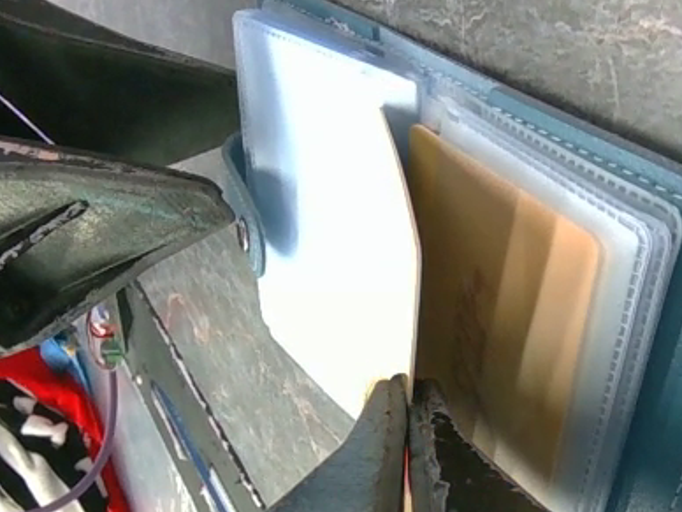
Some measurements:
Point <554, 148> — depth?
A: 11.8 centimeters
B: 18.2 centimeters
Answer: A
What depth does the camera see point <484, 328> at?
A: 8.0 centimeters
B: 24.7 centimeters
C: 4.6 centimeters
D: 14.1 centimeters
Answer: D
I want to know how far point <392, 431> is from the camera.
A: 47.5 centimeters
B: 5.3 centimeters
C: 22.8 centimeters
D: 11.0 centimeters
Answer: D
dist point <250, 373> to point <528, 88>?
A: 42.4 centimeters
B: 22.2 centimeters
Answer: B
